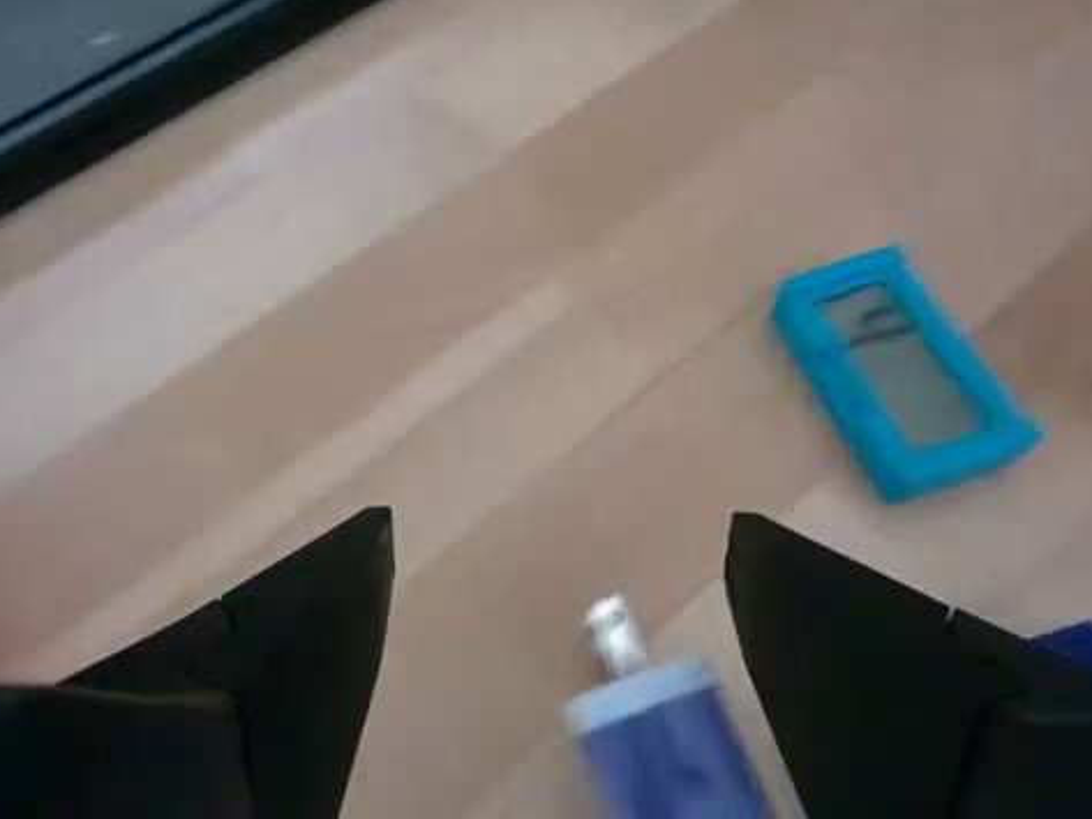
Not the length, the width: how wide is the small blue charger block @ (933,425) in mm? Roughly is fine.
37mm or so.
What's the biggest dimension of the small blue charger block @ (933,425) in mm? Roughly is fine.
62mm or so.
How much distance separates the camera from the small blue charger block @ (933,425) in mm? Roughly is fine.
Somewhere near 178mm.
